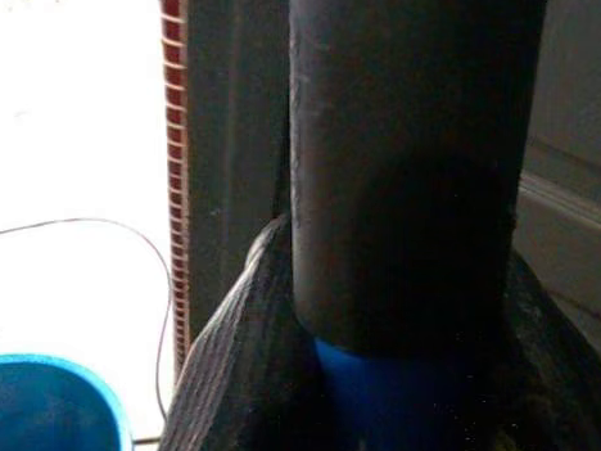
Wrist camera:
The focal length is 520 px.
Distance of the blue handle seen at (402,416) relative to the point at (95,410)? [centimeters] It's about 63.1 centimeters.
Distance of the point at (72,369) relative to the point at (77,440)? [centimeters] It's about 13.7 centimeters.
Distance of the point at (248,80) relative to the point at (203,12)? [centimeters] It's about 6.1 centimeters.
Distance of the point at (54,261) relative to the point at (352,416)? [centimeters] It's about 102.3 centimeters.
Find the distance between the point at (77,440) and the camera. [centimeters] It's about 68.0 centimeters away.
Next: the blue handle seen at (402,416) or the point at (95,410), which is closer to the camera? The blue handle seen at (402,416), it seems.
Which is closer to the camera if you compare the point at (54,261) and the point at (352,416)? Closer: the point at (352,416)
